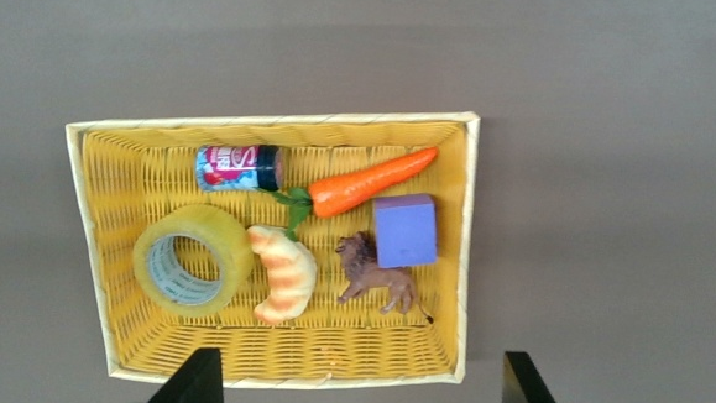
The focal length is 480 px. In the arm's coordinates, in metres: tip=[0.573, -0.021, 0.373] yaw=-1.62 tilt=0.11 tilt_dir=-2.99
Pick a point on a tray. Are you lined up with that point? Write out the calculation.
Tray: pixel (272, 124)
Spot straight below the gripper: (377, 172)
Error right in the image ~ -0.098 m
Error up in the image ~ 0.054 m
Image right, in the arm's axes = (cos(yaw), sin(yaw)) = (cos(-1.62), sin(-1.62)) = (-0.049, -0.999)
Image up, in the arm's axes = (-sin(yaw), cos(yaw)) = (0.999, -0.049)
Move = error right * image right + error up * image up = -0.098 * (-0.049, -0.999) + 0.054 * (0.999, -0.049) = (0.059, 0.095) m
Target = tip + move = (0.573, -0.021) + (0.059, 0.095) = (0.632, 0.074) m
Length of the move = sqrt(0.059**2 + 0.095**2) = 0.112 m
Lined up (within 0.02 m)? 0.112 >= 0.02, so no
